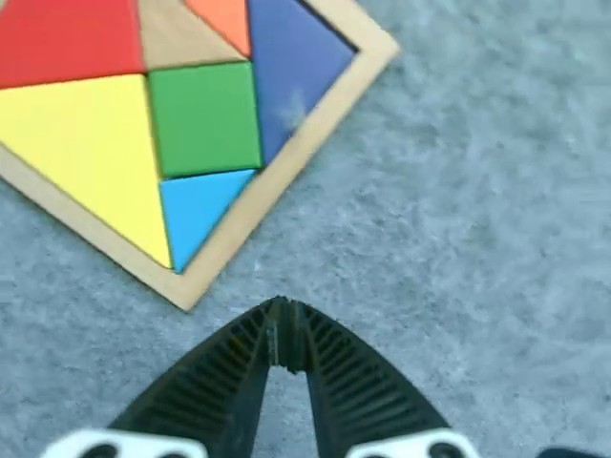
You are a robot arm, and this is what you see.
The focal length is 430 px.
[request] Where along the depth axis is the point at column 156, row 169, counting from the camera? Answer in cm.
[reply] About 15.3 cm.
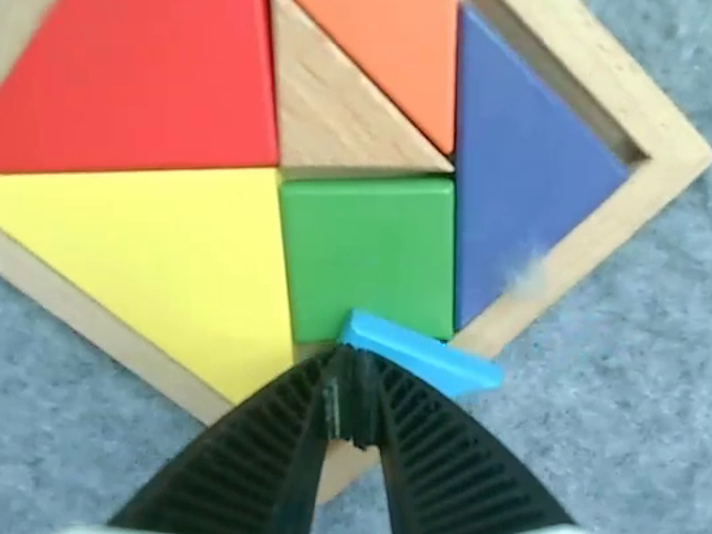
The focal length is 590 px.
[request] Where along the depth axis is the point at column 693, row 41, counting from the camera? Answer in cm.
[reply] About 9.8 cm.
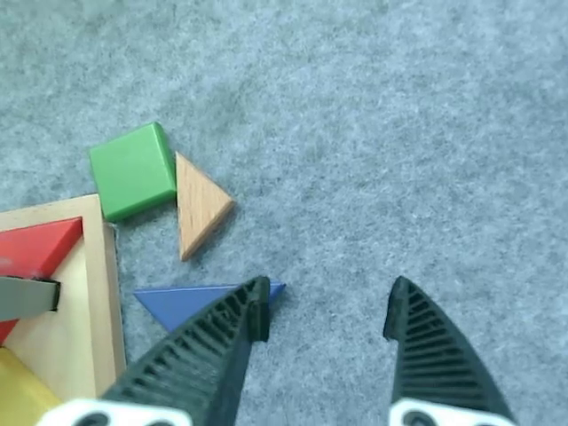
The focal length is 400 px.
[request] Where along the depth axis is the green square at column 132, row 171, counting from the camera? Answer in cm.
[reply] About 17.9 cm.
